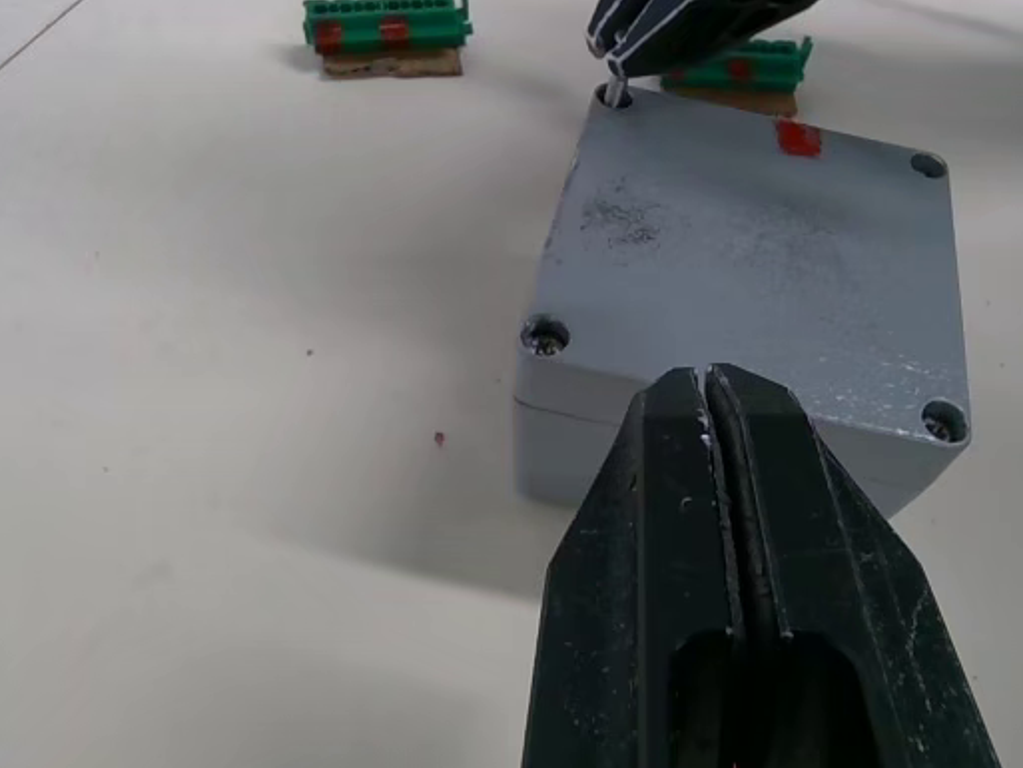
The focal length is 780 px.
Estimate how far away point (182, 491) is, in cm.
14.2
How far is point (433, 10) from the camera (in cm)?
21.5
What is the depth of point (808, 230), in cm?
13.5
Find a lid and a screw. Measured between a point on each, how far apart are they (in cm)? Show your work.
Lid: at (758, 262), depth ≈ 12.9 cm
Screw: at (617, 88), depth ≈ 14.3 cm
Gap across the image ≈ 4.1 cm
Depth gap = 14.3 - 12.9 = 1.4 cm
Straight-line distance = √(gap across the image² + depth gap²) = √(4.1² + 1.4²) = 4.3 cm
